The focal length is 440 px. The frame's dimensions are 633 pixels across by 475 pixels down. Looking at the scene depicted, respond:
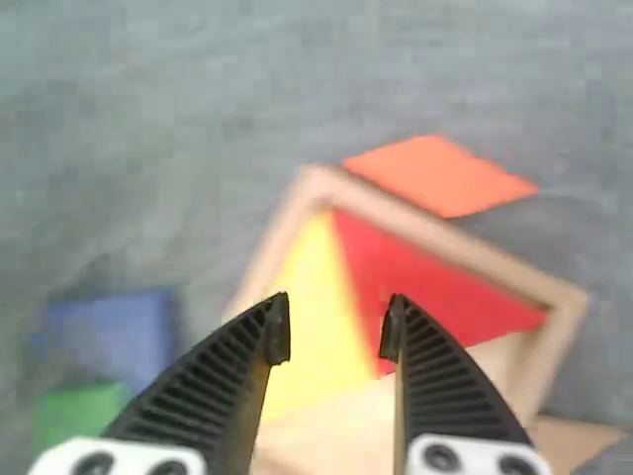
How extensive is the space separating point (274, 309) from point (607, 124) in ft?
0.539

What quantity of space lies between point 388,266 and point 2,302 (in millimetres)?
157

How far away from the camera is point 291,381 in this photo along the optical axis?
0.591 feet

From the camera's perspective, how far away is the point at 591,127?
0.618 feet

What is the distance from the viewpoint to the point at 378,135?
0.188m

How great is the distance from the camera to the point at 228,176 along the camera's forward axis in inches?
7.28

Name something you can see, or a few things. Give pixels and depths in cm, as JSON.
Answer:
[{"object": "red triangle", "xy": [425, 282], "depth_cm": 17.7}]

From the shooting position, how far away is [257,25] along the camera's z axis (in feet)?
0.621

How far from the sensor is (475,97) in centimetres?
18.8

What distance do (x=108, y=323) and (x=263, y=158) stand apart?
89 millimetres

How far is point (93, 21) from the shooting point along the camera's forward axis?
0.614 ft

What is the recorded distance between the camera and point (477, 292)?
17.7 centimetres

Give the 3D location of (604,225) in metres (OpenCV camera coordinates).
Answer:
(0.116, -0.005, 0.187)

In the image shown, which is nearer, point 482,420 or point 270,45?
point 482,420

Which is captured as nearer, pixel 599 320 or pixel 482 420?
pixel 482 420

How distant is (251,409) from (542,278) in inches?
5.25

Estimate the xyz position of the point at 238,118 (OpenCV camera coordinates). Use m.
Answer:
(-0.037, -0.050, 0.186)
